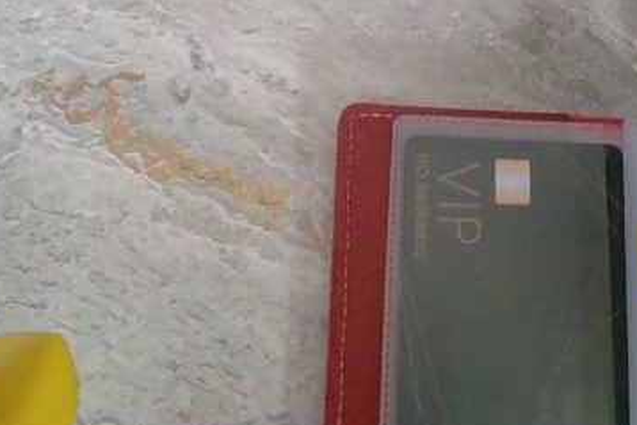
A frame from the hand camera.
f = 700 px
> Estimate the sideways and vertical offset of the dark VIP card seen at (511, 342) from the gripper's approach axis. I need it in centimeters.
2.1 centimeters to the right / 4.8 centimeters down
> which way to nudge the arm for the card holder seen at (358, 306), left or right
Left
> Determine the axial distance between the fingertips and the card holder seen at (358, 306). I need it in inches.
2.4 inches
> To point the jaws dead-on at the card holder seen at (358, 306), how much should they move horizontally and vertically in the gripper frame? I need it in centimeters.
1.5 centimeters to the left / 4.1 centimeters down
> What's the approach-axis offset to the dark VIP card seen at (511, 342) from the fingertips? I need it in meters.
0.056 meters
